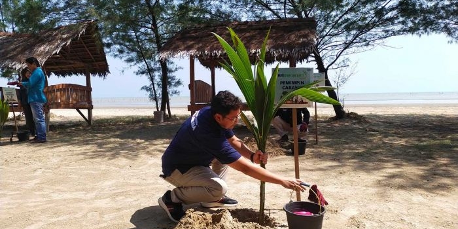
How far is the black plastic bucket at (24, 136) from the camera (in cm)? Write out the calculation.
Edges: (17, 135), (29, 135)
Physical span ≈ 28.0 cm
Apparent span = 29 - 17 = 12 px
Focal length ≈ 330 px
Distance from the camera = focal length * physical span / apparent span = 330 * 28.0 / 12 = 770.0 cm
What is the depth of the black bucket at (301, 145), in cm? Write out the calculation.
Edges: (289, 142), (307, 142)
Physical span ≈ 28.0 cm
Apparent span = 307 - 289 = 18 px
Distance from the camera = focal length * physical span / apparent span = 330 * 28.0 / 18 = 513.3 cm
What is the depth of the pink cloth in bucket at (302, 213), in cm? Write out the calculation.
Edges: (293, 212), (313, 214)
Physical span ≈ 13.6 cm
Apparent span = sqrt((313 - 293)^2 + (214 - 212)^2) = 20 px
Distance from the camera = focal length * physical span / apparent span = 330 * 13.6 / 20 = 224.4 cm
